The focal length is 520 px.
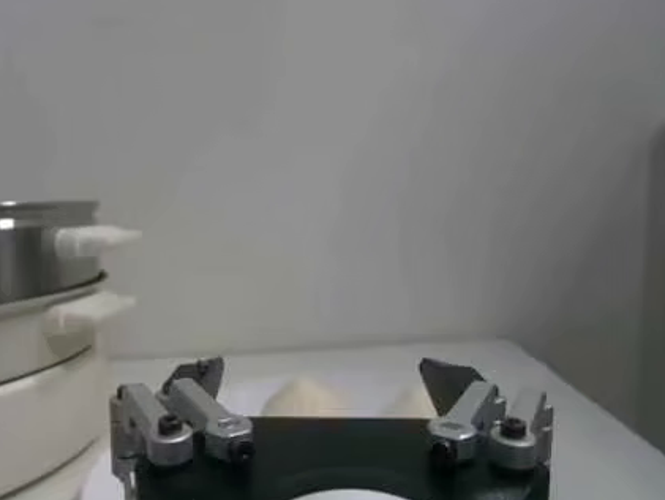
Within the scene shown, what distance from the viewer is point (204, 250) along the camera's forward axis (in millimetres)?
691

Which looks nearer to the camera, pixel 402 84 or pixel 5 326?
pixel 5 326

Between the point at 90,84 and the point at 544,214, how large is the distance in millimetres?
626

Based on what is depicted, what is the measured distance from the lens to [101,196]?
673mm

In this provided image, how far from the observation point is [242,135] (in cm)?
66.6

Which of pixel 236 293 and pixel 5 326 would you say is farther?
pixel 236 293

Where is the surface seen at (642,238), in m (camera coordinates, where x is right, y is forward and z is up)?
(0.425, 0.737, 0.017)

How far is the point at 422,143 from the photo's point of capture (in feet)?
2.24

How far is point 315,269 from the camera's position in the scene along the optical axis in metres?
0.70

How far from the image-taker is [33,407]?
0.38 metres

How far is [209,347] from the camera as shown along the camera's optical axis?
0.71 meters

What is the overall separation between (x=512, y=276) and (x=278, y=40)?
17.39 inches

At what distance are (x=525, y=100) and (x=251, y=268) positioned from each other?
42.4 centimetres

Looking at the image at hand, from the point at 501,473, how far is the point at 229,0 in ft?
2.12

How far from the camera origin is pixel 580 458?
0.43 metres

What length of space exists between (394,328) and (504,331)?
0.511 ft

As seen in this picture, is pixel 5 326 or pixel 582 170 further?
pixel 582 170

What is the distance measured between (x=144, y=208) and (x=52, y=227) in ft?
0.96

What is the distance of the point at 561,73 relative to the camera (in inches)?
27.17

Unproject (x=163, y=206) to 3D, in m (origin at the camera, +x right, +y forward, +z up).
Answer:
(-0.227, 0.678, 0.058)

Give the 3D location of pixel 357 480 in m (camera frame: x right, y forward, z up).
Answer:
(0.006, 0.137, -0.060)
